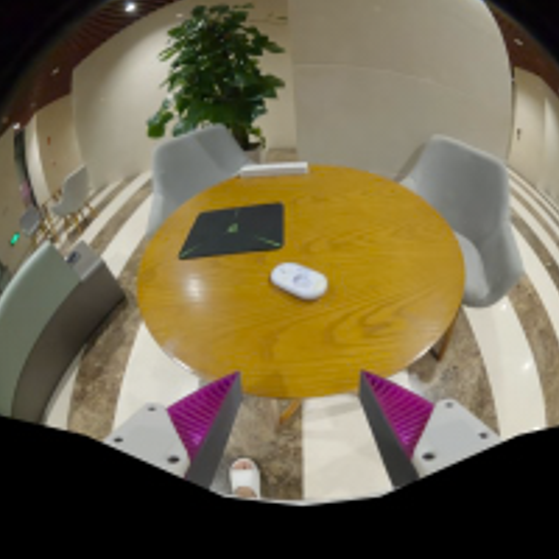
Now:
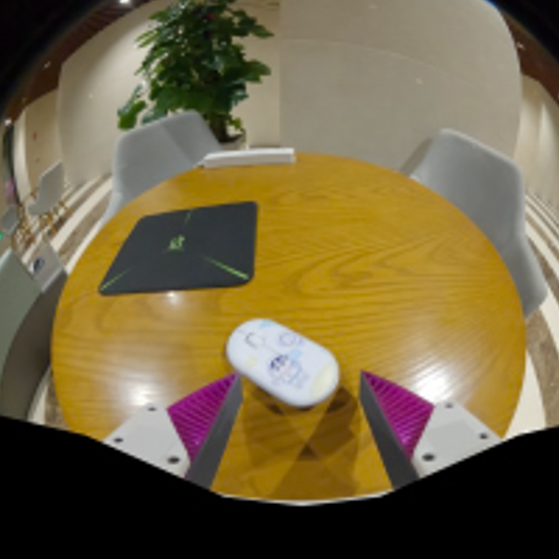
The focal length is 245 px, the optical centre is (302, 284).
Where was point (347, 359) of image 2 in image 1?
[334, 282]
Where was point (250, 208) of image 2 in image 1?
[278, 206]
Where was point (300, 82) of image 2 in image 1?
[311, 102]
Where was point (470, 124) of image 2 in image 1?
[461, 128]
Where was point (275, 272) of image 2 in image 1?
[296, 243]
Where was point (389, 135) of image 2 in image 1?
[388, 144]
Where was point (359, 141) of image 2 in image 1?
[362, 150]
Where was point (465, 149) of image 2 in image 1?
[453, 152]
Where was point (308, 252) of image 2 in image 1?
[315, 232]
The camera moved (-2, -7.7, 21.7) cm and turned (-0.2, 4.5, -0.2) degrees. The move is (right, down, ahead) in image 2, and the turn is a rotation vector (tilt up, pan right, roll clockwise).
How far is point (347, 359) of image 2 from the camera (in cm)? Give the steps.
Same point in image 1: (334, 282)
Lens distortion: small
Without the rotation = (334, 282) rotated by (0.2, -4.5, 0.2) degrees = (315, 281)
Shift in y = 281 - 359 = -78 px
Pixels from centre = 281 - 284 = -3 px
Depth = (focal length * move down - pixels from centre * move ahead) / shift = (245 * (-7.7) - (-3) * 21.7) / (-78) = (-1886.5 - (-65.1)) / (-78) = -1821.4 / (-78) = 23.4 cm
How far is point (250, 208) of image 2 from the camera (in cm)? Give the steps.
Same point in image 1: (278, 206)
Lens distortion: small
Without the rotation = (278, 206) rotated by (0.2, -4.5, 0.2) degrees = (259, 204)
Shift in x = 259 - 250 = 9 px, too small to triangulate
Depth ≈ 40.3 cm
